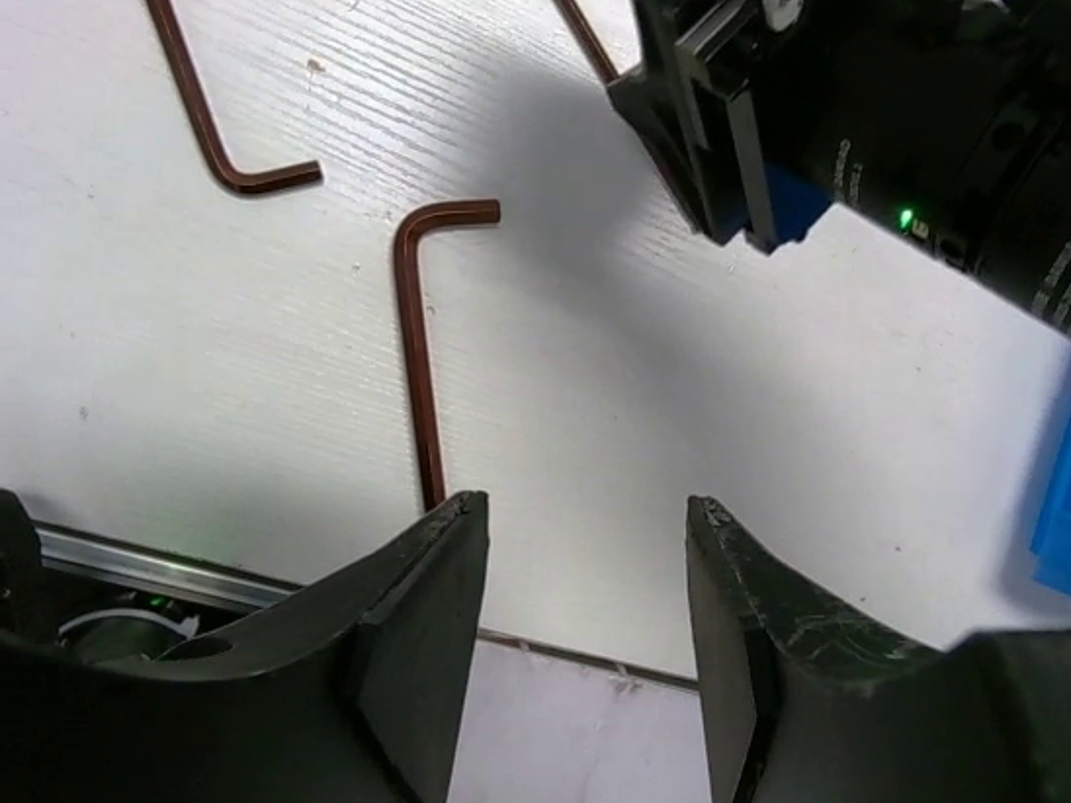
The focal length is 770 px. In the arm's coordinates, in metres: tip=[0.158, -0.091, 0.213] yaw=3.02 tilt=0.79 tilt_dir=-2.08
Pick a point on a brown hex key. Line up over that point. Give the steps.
Brown hex key: pixel (583, 38)
Where the gripper would land: (439, 390)
Offset right in the image ≈ 0.065 m
Offset up in the image ≈ 0.152 m
Image right, in the arm's axes = (cos(yaw), sin(yaw)) = (cos(3.02), sin(3.02)) = (-0.993, 0.121)
Image up, in the arm's axes = (-sin(yaw), cos(yaw)) = (-0.121, -0.993)
Move = offset right * image right + offset up * image up = 0.065 * (-0.993, 0.121) + 0.152 * (-0.121, -0.993) = (-0.083, -0.143) m
Target = tip + move = (0.158, -0.091) + (-0.083, -0.143) = (0.075, -0.234) m
Length of the move = sqrt((-0.083)^2 + (-0.143)^2) = 0.165 m
Lined up to begin with (within 0.02 m)? 0.165 >= 0.02, so no
